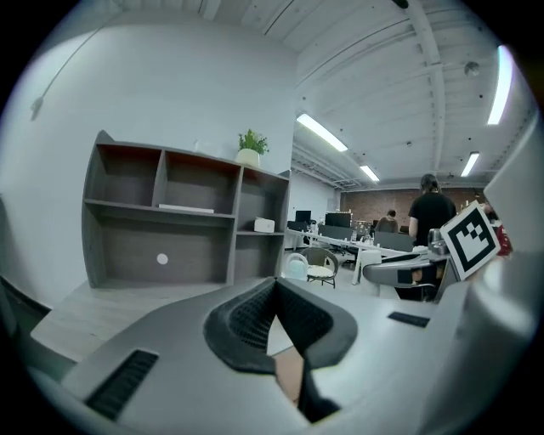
Which of these two is further from the camera: pixel (302, 230), pixel (201, 233)? Answer in a sentence.

Ranking pixel (302, 230) and pixel (201, 233) by depth, the farther comes out as pixel (302, 230).

Tell me how far into the scene pixel (356, 216) sits, measured from the camera. Tell me briefly.

The image puts pixel (356, 216) at a depth of 4.32 m.

How long would a straight line from pixel (358, 204) to pixel (315, 217) be? Tell me briefly.

Straight-line distance, pixel (358, 204) to pixel (315, 217): 1.81 m.

depth of pixel (356, 149)
Tell me briefly.

Pixel (356, 149) sits 2.42 m from the camera.

what is distance of pixel (358, 204) to the camera
Tell me briefly.

The image puts pixel (358, 204) at a depth of 4.29 m.

